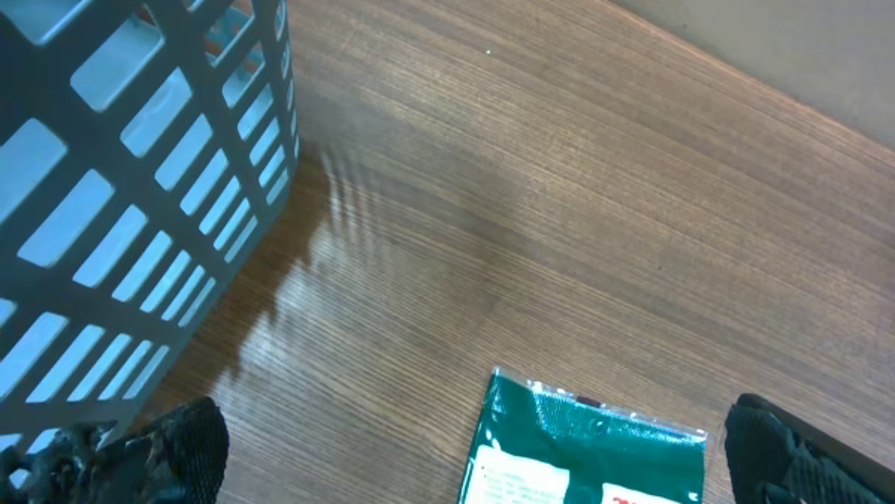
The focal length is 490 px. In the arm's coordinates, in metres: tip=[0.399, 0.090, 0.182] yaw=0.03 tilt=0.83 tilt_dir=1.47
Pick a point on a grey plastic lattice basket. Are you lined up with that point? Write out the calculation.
Grey plastic lattice basket: pixel (151, 139)
Spot straight below the gripper: (425, 434)
Error right in the picture ≈ -0.095 m
Error up in the picture ≈ 0.079 m
Picture right, in the arm's axes = (cos(yaw), sin(yaw)) = (cos(0.03), sin(0.03)) = (1.000, 0.030)
Picture up, in the arm's axes = (-sin(yaw), cos(yaw)) = (-0.030, 1.000)
Move = error right × picture right + error up × picture up = -0.095 × (1.000, 0.030) + 0.079 × (-0.030, 1.000) = (-0.097, 0.076) m
Target = tip + move = (0.399, 0.090) + (-0.097, 0.076) = (0.302, 0.166) m
Distance to move = √((-0.097)² + 0.076²) = 0.123 m
Lined up (within 0.02 m)? 0.123 ≥ 0.02, so no
